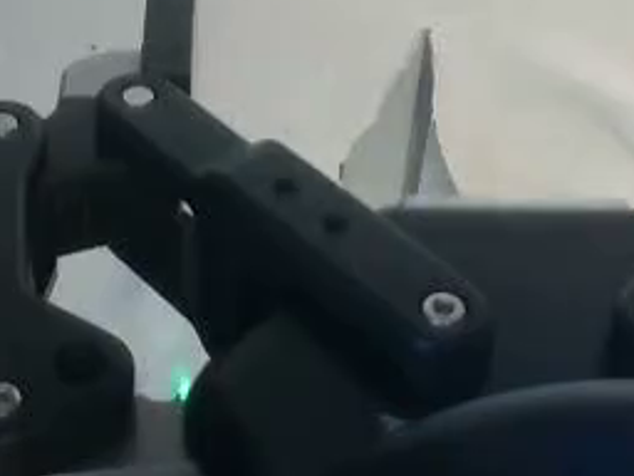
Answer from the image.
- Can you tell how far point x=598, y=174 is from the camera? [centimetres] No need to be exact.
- 74 centimetres.
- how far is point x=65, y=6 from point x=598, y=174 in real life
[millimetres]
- 270 millimetres.
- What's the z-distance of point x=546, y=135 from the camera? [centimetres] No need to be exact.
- 72 centimetres.
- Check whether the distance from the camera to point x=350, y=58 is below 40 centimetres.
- No.
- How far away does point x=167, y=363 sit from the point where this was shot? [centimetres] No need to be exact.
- 85 centimetres.
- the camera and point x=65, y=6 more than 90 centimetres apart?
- No.
